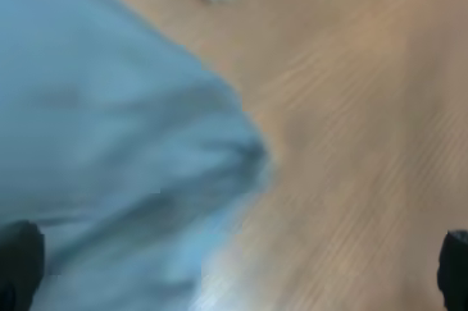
how far in front of the tool tip is the cloth at (x=25, y=110), along the approach
I need it in mm.
=> approximately 207 mm
If you want to line up with the cloth at (x=25, y=110), is it a left or a right move?
=> left
